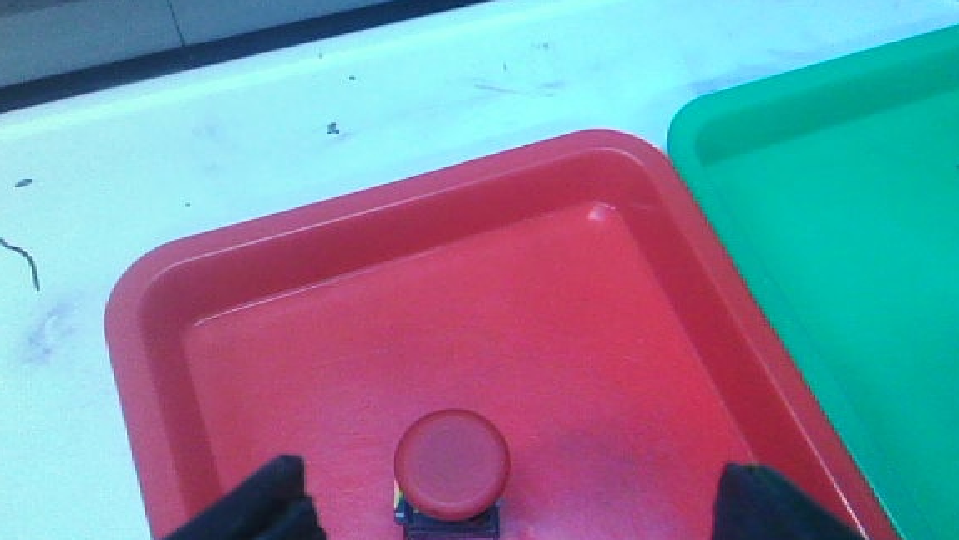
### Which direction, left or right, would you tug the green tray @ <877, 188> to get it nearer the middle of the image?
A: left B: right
A: left

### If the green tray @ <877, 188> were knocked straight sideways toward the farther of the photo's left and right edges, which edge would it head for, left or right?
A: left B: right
A: left

